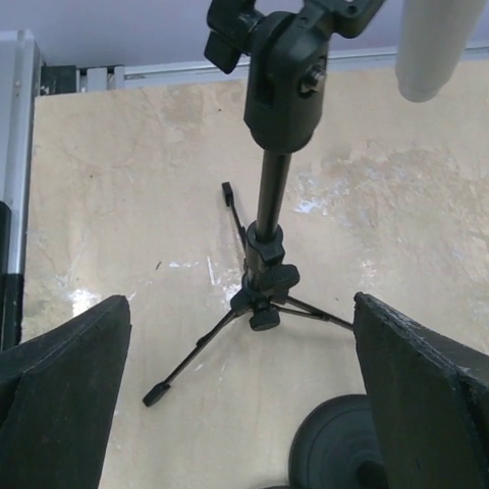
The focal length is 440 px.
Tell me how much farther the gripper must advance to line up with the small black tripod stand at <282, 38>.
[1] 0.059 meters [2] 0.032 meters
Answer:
2
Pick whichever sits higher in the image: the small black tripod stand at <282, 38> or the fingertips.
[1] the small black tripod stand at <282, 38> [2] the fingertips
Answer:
1
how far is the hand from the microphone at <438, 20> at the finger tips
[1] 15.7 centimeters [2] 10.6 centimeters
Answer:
1
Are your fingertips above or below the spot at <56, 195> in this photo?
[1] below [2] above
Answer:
1
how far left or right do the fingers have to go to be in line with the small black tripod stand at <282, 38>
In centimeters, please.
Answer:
right: 1.2 centimeters
